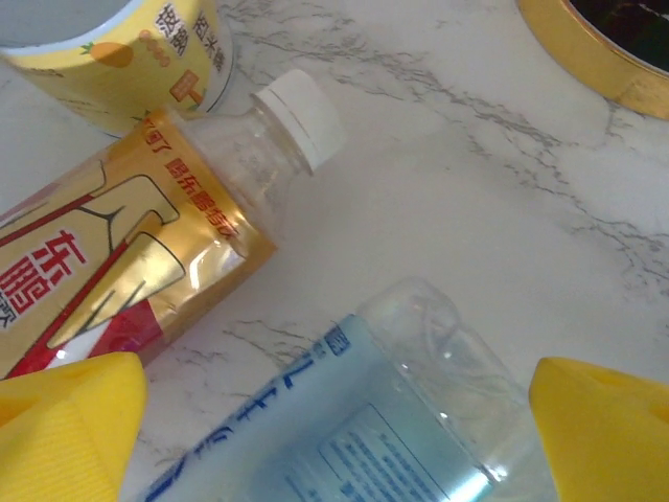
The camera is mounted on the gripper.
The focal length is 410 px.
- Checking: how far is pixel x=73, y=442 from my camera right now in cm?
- 7.0 centimetres.
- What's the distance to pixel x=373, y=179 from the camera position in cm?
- 16.2 centimetres.
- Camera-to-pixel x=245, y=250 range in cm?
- 11.9 centimetres.
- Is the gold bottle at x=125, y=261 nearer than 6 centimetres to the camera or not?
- No.
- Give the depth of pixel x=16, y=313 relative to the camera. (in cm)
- 10.4 centimetres.
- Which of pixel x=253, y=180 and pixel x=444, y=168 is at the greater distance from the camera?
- Pixel x=444, y=168.
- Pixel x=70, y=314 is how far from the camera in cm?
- 10.5 centimetres.
